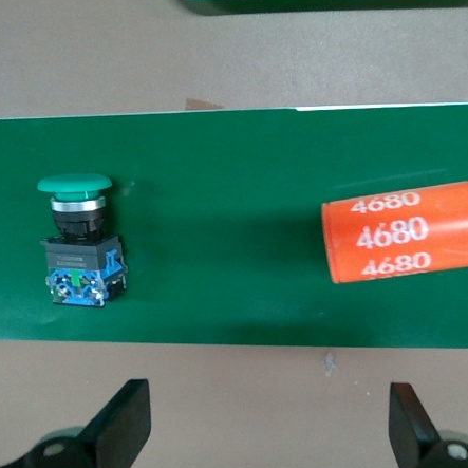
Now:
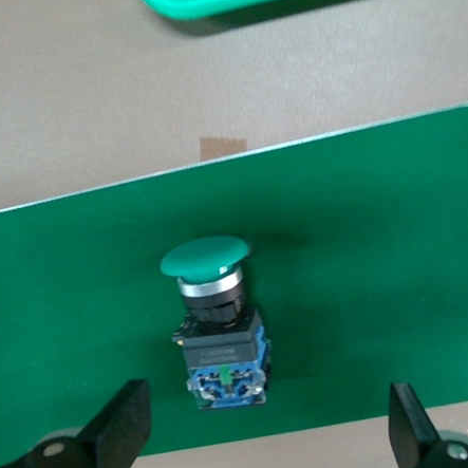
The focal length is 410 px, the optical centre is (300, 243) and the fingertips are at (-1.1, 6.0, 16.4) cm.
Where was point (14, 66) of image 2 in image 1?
[48, 9]
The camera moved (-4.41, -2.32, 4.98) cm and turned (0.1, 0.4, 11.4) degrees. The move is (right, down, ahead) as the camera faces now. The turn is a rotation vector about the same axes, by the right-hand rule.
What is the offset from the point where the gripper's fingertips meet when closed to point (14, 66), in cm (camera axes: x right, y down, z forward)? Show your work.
Same point in image 1: (48, 9)
Lens distortion: small, but there's too little parallax to triangulate reliably
Depth ≈ 24.6 cm
Right of the camera ≈ -17.4 cm
Down from the camera ≈ -10.8 cm
Offset = (right, down, depth) - fingertips = (-17.4, -10.8, 24.6) - (-1.1, 6.0, 16.4) = (-16.3, -16.8, 8.2) cm
Would the fingertips close on that exact spot? no
